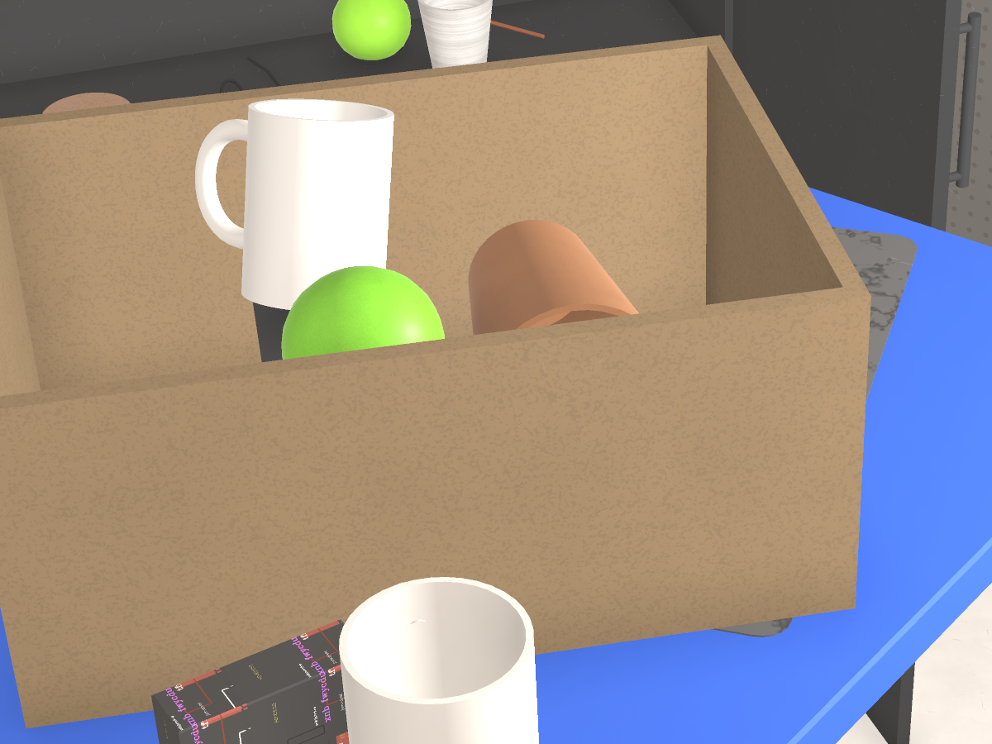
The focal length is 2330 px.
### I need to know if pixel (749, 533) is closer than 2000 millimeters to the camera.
Yep

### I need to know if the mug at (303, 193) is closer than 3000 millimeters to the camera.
Yep

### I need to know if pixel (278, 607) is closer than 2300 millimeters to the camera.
Yep

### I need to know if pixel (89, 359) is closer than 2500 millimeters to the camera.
Yep

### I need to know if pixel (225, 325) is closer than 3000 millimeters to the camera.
Yep

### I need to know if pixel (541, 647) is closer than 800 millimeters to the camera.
Nope

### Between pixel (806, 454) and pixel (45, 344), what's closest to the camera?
Pixel (806, 454)

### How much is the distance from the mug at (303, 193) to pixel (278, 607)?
190 millimeters

